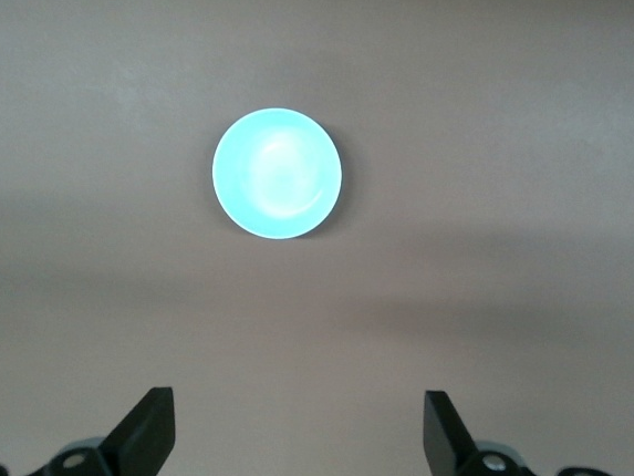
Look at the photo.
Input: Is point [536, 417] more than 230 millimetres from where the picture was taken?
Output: Yes
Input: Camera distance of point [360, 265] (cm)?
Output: Looks like 45.6 centimetres.
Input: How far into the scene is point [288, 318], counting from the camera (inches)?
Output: The camera is 18.5 inches from point [288, 318].
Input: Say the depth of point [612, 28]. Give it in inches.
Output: Estimated at 15.7 inches.
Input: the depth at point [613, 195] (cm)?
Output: About 42.7 centimetres from the camera.
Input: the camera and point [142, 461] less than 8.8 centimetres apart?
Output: No
